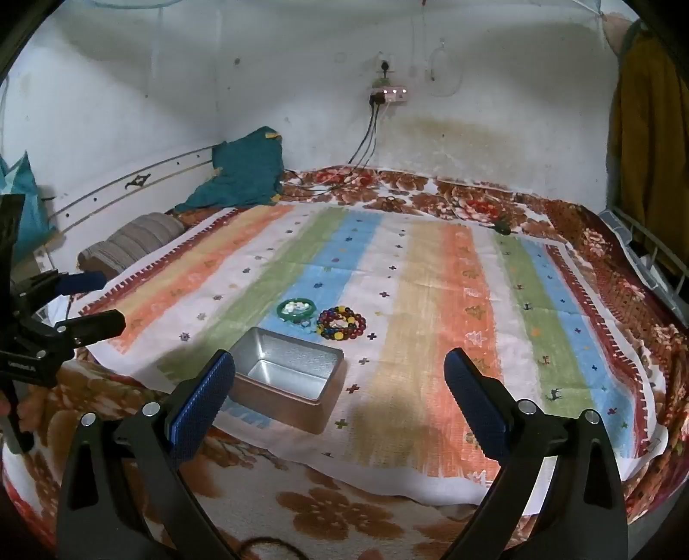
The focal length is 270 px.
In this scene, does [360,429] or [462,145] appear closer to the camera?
[360,429]

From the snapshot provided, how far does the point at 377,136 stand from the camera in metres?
1.065

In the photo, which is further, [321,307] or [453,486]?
[321,307]

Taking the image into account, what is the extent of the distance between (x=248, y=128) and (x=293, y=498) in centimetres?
154.4

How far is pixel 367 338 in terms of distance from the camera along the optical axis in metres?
0.435

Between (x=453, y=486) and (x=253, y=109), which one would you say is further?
(x=253, y=109)

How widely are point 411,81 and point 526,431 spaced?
4.053 feet

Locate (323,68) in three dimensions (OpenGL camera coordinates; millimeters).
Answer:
(-95, 994, -938)

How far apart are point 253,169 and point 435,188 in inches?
32.25

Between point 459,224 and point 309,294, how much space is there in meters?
0.603

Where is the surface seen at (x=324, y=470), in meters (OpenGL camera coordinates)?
(-0.020, -0.200, -0.228)

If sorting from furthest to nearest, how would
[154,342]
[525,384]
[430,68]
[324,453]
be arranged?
[430,68]
[154,342]
[525,384]
[324,453]

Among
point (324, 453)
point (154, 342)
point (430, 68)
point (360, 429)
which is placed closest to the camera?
point (324, 453)

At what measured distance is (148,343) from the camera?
1.280 feet

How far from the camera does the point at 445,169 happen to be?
104.3 centimetres

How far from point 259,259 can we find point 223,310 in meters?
0.204

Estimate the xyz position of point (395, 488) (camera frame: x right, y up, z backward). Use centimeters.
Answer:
(5.2, -20.7, -20.2)

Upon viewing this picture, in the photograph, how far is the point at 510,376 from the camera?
0.345 meters

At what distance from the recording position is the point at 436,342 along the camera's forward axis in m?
0.423

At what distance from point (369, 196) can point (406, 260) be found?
1.590ft

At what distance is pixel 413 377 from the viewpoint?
36.6 centimetres

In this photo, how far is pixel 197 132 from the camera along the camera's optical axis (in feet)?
3.638

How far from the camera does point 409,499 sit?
182mm
